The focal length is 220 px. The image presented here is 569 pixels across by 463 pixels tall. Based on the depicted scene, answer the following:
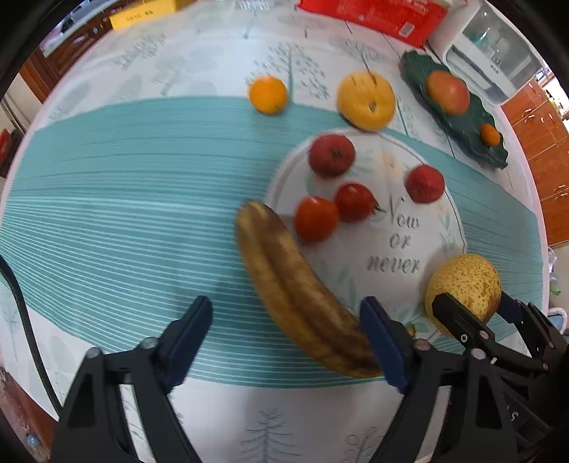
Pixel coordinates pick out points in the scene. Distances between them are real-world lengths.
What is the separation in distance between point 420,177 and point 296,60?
0.608 feet

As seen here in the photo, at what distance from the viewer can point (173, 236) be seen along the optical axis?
133 mm

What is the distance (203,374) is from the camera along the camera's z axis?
0.118 meters

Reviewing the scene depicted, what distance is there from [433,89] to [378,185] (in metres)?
0.180

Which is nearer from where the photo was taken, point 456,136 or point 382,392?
point 382,392

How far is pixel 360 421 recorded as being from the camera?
0.122 metres

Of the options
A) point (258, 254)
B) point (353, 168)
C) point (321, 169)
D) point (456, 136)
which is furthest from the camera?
point (456, 136)

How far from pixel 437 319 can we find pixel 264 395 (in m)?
0.133

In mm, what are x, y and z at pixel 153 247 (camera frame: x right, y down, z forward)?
(-88, 4, 130)

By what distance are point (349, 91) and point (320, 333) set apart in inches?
6.71

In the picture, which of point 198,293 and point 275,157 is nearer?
point 198,293

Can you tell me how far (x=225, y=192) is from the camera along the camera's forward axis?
0.472 feet

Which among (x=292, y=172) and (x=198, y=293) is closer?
(x=198, y=293)

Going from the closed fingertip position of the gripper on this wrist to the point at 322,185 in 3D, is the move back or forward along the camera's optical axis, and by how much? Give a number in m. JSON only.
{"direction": "forward", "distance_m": 0.024}

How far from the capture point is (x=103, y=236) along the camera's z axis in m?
0.125

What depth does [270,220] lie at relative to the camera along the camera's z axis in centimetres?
11.8

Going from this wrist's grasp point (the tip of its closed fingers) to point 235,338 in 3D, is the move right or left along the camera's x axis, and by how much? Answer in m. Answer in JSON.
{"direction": "left", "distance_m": 0.030}

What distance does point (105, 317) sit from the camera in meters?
0.114

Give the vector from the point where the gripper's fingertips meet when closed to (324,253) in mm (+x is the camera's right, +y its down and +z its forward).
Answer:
(28, -27, 14)

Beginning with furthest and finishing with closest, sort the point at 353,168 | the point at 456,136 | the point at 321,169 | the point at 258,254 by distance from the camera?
the point at 456,136 > the point at 353,168 > the point at 321,169 > the point at 258,254

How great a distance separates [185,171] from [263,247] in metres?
0.088

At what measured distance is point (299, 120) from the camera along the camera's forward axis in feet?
0.541

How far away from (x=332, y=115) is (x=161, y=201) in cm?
16.0

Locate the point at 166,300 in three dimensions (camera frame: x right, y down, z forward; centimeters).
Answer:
(-7.6, 3.9, 12.5)

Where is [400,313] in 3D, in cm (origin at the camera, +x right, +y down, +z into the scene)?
(9.0, 5.6, 14.4)

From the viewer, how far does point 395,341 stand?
0.233ft

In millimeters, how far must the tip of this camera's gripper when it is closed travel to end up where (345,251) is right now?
54
